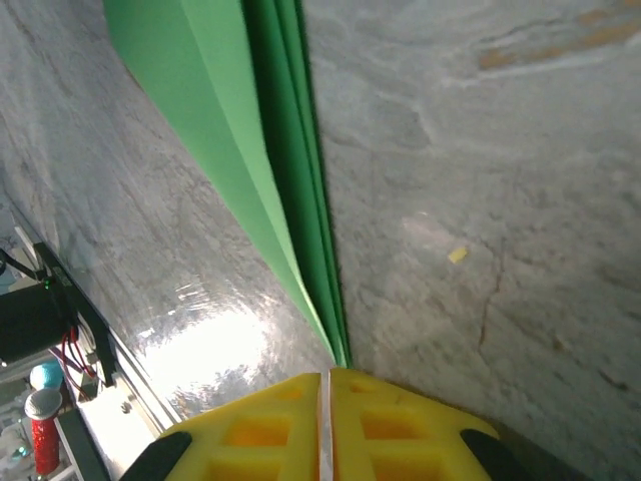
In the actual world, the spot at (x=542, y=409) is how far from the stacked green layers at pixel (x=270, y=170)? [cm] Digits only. 7
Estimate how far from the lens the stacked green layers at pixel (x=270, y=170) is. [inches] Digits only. 4
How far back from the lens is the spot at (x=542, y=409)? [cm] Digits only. 6
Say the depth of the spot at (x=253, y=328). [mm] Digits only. 126
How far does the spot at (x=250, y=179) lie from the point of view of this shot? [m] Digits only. 0.10
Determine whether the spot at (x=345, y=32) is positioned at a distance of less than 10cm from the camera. yes
